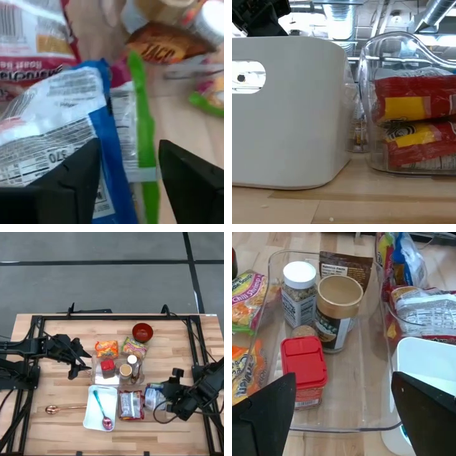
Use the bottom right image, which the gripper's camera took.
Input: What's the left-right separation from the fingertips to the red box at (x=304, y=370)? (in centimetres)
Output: Left by 3.8 cm
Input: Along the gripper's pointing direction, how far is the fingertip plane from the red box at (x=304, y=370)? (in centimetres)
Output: 10.4 cm
